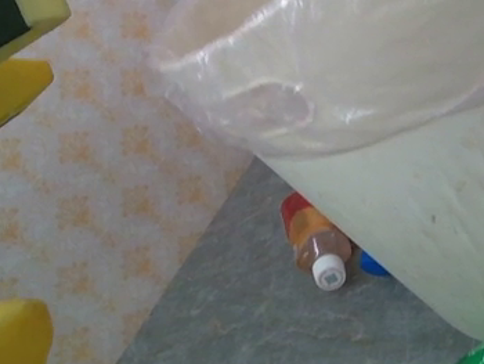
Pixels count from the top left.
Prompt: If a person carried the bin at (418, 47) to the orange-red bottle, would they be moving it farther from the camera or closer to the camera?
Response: farther

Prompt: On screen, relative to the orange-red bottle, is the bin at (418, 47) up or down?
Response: up

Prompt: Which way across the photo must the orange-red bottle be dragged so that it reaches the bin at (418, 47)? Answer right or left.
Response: right

